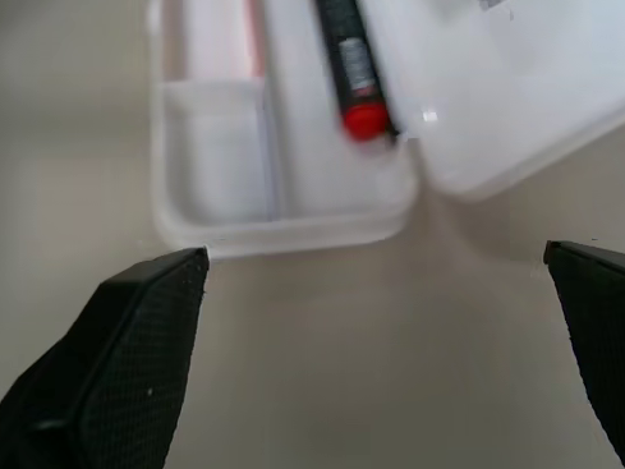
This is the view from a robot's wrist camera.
The nearer to the camera, of the point at x=449, y=118 and the point at x=7, y=428, is the point at x=7, y=428.
Looking at the point at x=588, y=317 and the point at x=166, y=122, the camera sits closer to the point at x=588, y=317.
Comparing how far the point at x=170, y=97 and the point at x=261, y=1 are from the camera, the nearer is the point at x=170, y=97.
In this image, the depth of the point at x=173, y=68 is roughly 7.8 inches.
Measured point to point, the point at x=449, y=118 and the point at x=261, y=1 are 4.2 inches apart.
A string stretched from the point at x=173, y=68 to the point at x=166, y=122 would measure 1.1 inches.
